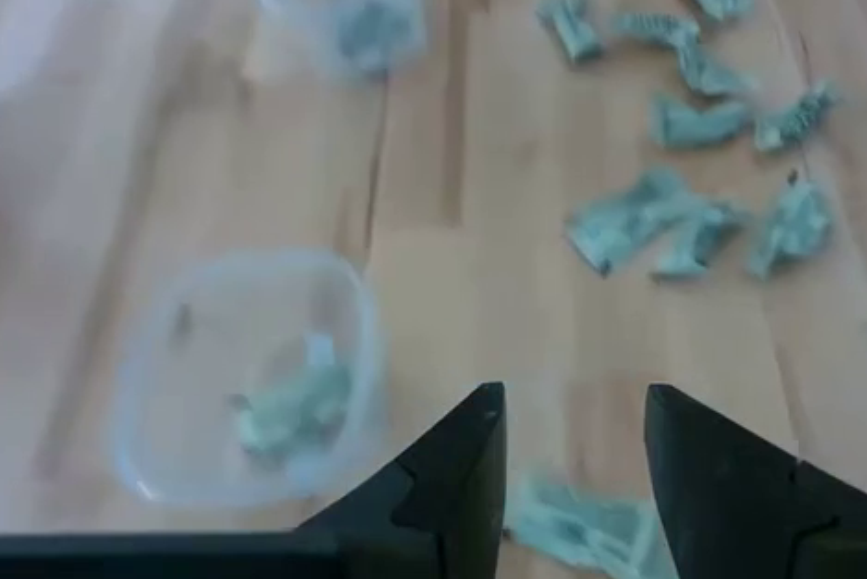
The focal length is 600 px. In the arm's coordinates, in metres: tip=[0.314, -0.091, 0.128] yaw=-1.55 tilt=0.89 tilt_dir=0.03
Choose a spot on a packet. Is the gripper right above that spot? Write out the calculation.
Packet: at (577, 522)
Where the gripper would land: (558, 533)
Error right in the image ~ 0.007 m
Error up in the image ~ 0.004 m
Image right, in the arm's axes = (cos(yaw), sin(yaw)) = (cos(-1.55), sin(-1.55)) = (0.021, -1.000)
Image up, in the arm's axes = (-sin(yaw), cos(yaw)) = (1.000, 0.021)
Move = error right * image right + error up * image up = 0.007 * (0.021, -1.000) + 0.004 * (1.000, 0.021) = (0.004, -0.007) m
Target = tip + move = (0.314, -0.091) + (0.004, -0.007) = (0.318, -0.098) m
Distance to move = sqrt(0.004**2 + (-0.007)**2) = 0.008 m
Lined up (within 0.02 m)? 0.008 < 0.02, so yes
